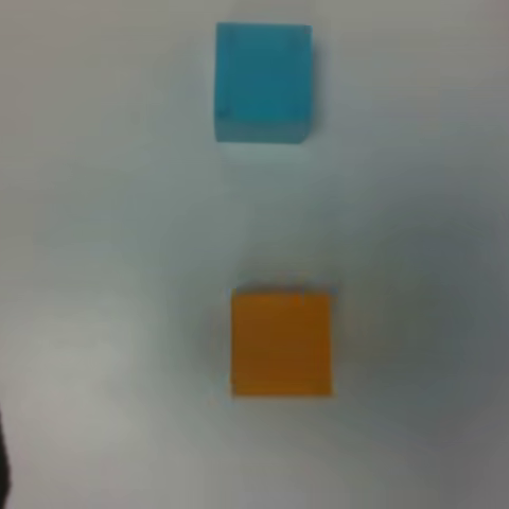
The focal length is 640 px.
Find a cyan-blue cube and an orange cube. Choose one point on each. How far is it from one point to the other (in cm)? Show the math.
Cyan-blue cube: at (263, 81), depth ≈ 25.6 cm
Orange cube: at (281, 341), depth ≈ 25.1 cm
Offset across the image ≈ 10.3 cm
Depth offset = 25.6 - 25.1 = 0.5 cm
Distance = √(offset across the image² + depth offset²) = √(10.3² + 0.5²) = 10.3 cm
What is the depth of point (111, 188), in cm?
29.0
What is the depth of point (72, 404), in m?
0.280
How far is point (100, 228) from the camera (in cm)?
28.8
